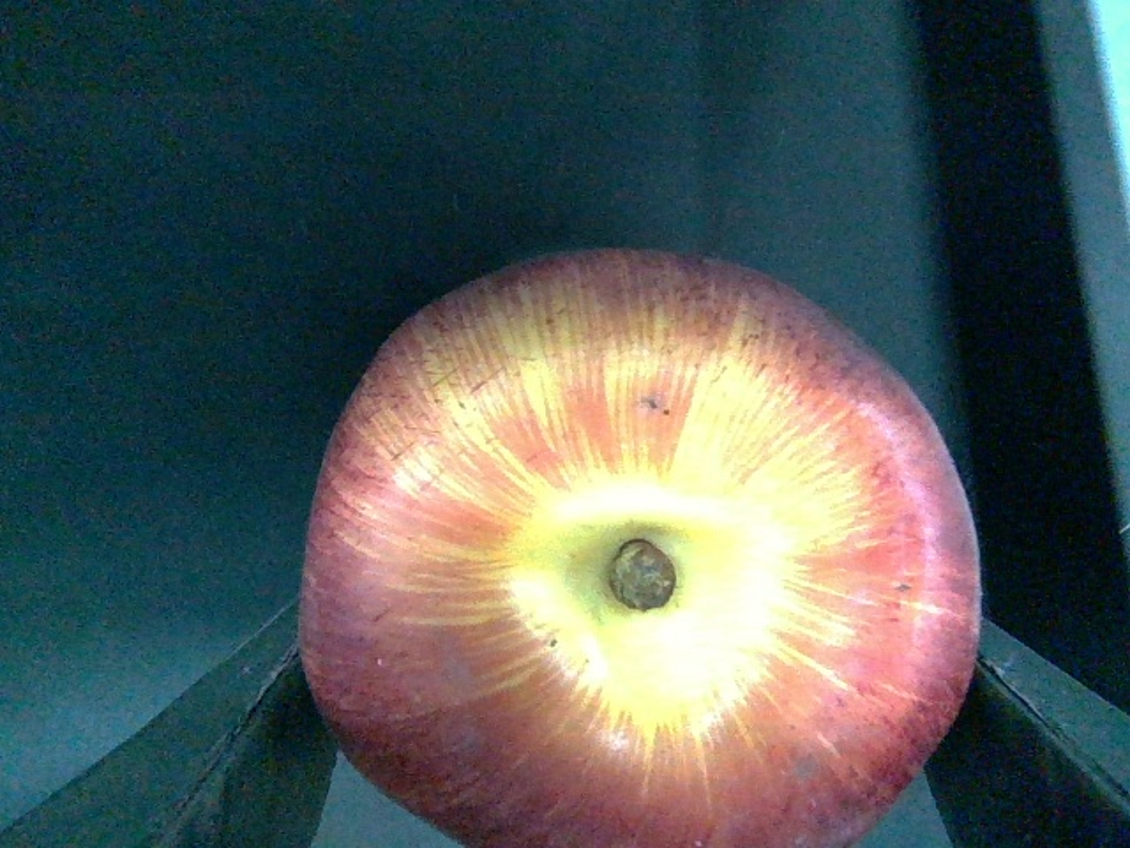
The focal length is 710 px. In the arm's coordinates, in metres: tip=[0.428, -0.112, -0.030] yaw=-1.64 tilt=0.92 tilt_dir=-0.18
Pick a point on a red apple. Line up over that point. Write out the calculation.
Red apple: at (640, 562)
Where the gripper would land: (620, 590)
Offset right in the image ≈ -0.006 m, ignoring height (the point only appears right of the landing spot because of the viewpoint)
Offset up in the image ≈ -0.003 m
Image right, in the arm's axes = (cos(yaw), sin(yaw)) = (cos(-1.64), sin(-1.64)) = (-0.069, -0.998)
Image up, in the arm's axes = (-sin(yaw), cos(yaw)) = (0.998, -0.069)
Move = offset right × image right + offset up × image up = -0.006 × (-0.069, -0.998) + (-0.003) × (0.998, -0.069) = (-0.003, 0.006) m
Target = tip + move = (0.428, -0.112) + (-0.003, 0.006) = (0.425, -0.106) m
Length of the move = √((-0.003)² + 0.006²) = 0.007 m
Lined up before moving (within 0.02 m)? 0.007 < 0.02, so yes
